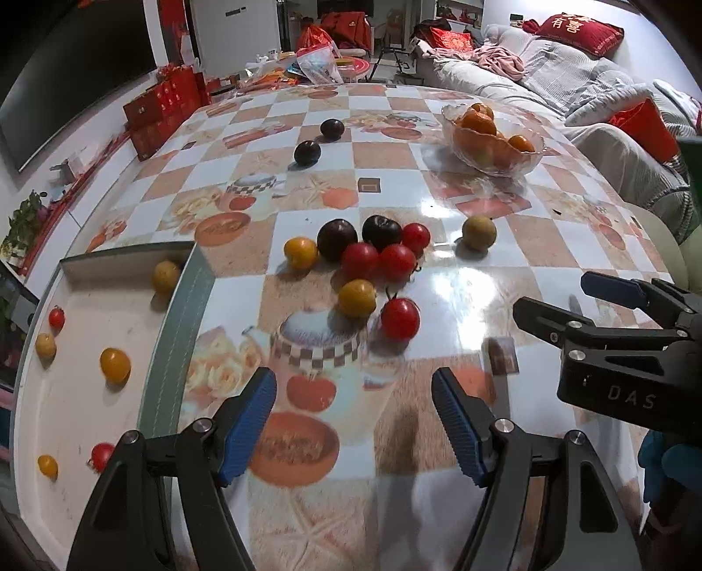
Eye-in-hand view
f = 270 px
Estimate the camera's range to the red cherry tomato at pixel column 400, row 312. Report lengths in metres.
0.141 metres
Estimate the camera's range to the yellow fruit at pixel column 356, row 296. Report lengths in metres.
0.147 metres
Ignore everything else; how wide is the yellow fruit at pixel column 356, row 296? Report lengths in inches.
0.8 inches
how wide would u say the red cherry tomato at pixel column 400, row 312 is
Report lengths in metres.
0.021 metres
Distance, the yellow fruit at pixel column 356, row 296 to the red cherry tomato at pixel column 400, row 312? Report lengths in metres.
0.025 metres
